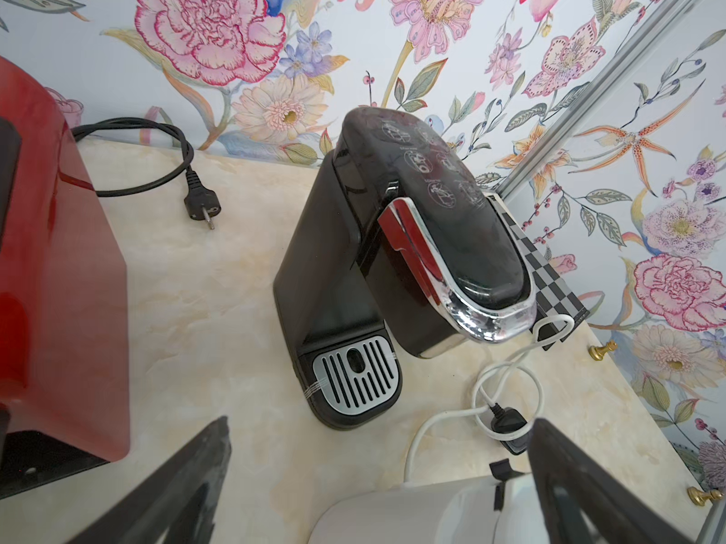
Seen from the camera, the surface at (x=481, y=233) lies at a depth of 19.9 cm.
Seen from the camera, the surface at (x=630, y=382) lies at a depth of 65.4 cm.
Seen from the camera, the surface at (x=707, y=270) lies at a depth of 54.0 cm.
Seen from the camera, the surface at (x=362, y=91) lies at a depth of 49.6 cm.
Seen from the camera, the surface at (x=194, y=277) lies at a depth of 35.5 cm.
